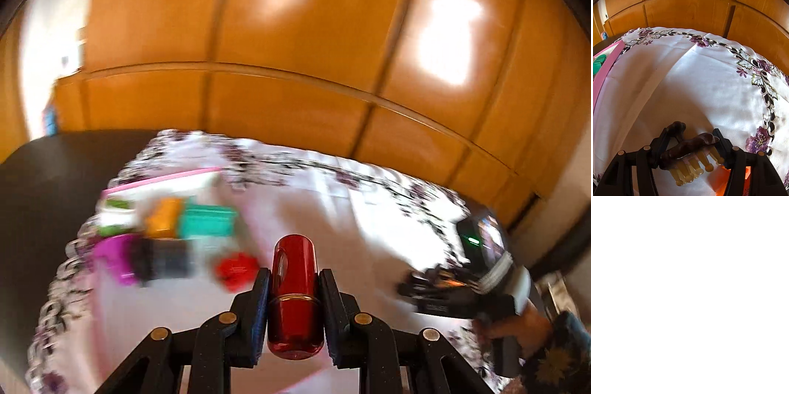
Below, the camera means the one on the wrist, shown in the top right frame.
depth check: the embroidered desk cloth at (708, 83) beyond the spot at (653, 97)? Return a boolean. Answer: true
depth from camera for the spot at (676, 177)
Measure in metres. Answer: around 0.058 m
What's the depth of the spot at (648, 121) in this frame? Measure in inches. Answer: around 4.7 in
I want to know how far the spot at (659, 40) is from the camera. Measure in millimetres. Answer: around 222 mm
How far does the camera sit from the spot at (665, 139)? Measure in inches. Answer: around 3.5 in
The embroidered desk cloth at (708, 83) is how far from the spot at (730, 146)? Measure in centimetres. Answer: around 11.0 cm
